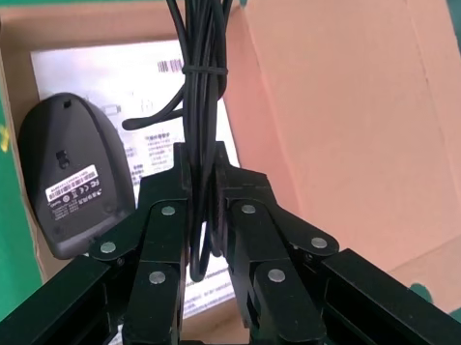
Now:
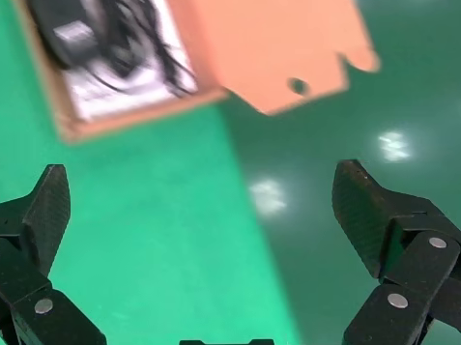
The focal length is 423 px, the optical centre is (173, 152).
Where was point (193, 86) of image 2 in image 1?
hidden
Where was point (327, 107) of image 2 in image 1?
hidden
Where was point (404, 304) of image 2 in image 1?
on the gripper
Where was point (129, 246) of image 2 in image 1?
out of view
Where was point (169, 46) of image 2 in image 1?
hidden
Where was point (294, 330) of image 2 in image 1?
out of view
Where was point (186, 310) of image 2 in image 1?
out of view
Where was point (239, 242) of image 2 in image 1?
out of view
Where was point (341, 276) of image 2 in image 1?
out of view
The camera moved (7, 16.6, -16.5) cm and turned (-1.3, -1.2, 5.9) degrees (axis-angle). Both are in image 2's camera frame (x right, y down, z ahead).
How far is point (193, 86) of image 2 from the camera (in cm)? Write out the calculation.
Match in image 1: hidden, so can't triangulate
Estimated depth: about 51.0 cm
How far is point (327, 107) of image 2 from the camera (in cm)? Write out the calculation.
Match in image 1: hidden, so can't triangulate
Estimated depth: about 60.1 cm
